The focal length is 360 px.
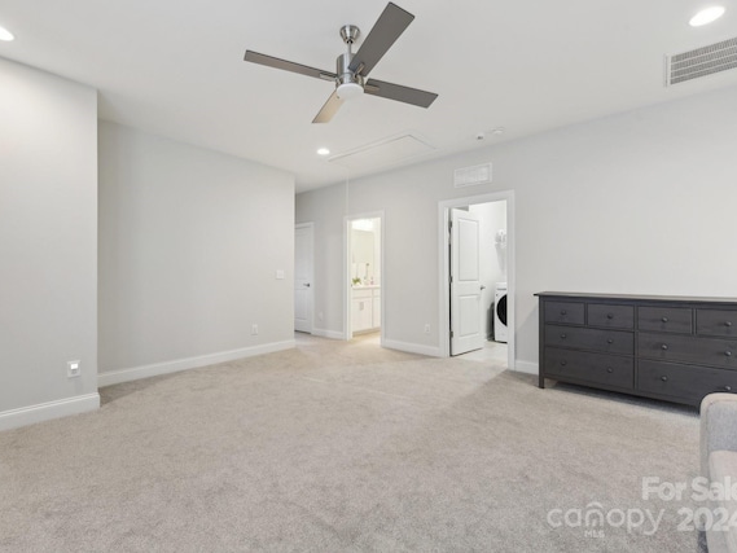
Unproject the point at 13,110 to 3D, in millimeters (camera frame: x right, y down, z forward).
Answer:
(-2544, -1187, 2498)

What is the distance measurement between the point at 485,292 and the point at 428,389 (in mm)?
3051

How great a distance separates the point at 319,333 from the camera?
6303mm

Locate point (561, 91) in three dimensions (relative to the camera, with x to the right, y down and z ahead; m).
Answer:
(1.57, -1.51, 2.94)

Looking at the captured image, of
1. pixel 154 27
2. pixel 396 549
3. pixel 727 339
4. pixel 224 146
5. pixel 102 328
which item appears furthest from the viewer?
pixel 224 146

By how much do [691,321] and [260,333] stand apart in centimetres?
443

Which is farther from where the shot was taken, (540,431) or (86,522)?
(540,431)

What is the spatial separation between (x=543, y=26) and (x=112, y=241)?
4.00 meters

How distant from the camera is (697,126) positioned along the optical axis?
305 cm

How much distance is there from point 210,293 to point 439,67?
3.41 meters

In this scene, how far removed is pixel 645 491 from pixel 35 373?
3.93 metres

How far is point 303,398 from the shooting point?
3.11m

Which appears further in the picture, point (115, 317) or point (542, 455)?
point (115, 317)

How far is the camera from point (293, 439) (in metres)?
2.33

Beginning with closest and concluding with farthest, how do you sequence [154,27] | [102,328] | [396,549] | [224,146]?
1. [396,549]
2. [154,27]
3. [102,328]
4. [224,146]

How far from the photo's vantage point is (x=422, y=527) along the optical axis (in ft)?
5.05

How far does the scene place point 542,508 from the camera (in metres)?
1.67

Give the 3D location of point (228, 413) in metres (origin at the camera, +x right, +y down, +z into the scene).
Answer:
(-1.10, 1.07, 2.76)

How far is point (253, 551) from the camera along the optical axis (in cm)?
140

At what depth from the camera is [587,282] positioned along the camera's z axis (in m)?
3.58

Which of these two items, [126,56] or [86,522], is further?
[126,56]

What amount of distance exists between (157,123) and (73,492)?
321 cm

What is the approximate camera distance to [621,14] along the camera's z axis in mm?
2075
